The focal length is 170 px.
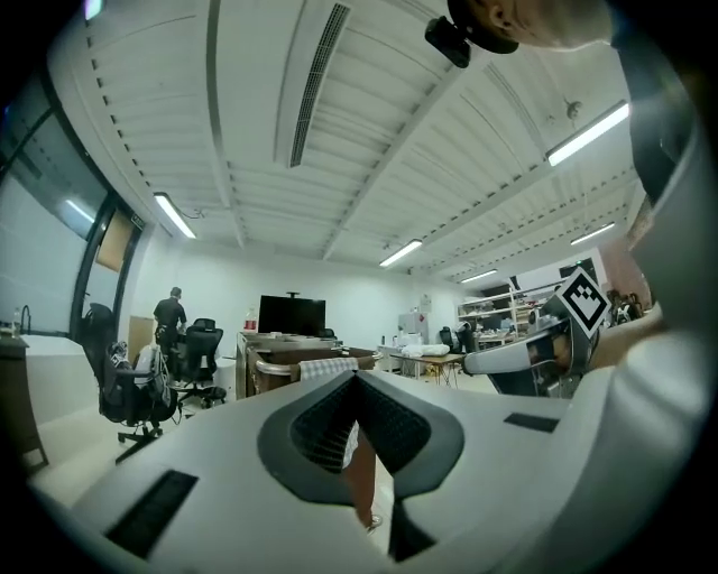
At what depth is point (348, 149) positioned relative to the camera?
5.060ft

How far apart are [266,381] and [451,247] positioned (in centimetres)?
442.6

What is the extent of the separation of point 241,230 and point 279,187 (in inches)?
54.05

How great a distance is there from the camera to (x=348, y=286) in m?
4.096

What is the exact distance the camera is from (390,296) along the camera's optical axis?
4.561 meters

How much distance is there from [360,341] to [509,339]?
12.666ft

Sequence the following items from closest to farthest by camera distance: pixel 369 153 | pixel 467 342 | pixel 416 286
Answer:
pixel 369 153, pixel 467 342, pixel 416 286

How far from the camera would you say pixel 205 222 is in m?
2.419

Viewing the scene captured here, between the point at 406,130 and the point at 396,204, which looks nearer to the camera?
the point at 406,130

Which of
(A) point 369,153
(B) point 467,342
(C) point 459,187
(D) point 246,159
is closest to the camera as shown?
(D) point 246,159

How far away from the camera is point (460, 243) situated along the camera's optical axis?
3613 mm

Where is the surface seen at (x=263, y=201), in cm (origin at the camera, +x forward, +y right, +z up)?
(222.3, -142.1, 125.7)

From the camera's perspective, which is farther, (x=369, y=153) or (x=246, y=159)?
(x=369, y=153)

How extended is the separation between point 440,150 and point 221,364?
4.233 m

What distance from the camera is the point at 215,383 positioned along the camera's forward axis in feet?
6.643

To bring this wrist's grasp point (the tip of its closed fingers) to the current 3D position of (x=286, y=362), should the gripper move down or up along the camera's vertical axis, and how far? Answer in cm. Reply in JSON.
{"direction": "down", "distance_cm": 25.7}

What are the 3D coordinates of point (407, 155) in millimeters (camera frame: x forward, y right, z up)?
(1590, 570, 1451)

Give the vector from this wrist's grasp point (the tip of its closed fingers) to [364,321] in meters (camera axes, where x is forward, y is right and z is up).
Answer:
(3.933, 0.162, -0.852)

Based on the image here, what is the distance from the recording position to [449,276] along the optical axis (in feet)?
19.251

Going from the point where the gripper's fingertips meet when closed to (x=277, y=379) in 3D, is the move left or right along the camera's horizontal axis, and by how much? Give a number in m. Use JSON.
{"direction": "left", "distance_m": 0.205}

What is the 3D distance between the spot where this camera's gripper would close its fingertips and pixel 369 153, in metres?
2.115

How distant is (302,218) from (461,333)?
13.703ft

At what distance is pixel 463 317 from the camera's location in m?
5.340

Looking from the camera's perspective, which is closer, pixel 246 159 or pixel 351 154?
pixel 246 159

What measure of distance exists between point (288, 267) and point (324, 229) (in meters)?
1.234

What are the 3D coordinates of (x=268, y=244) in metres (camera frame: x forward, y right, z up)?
(3.491, -1.976, 0.877)

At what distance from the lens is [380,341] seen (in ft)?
13.476
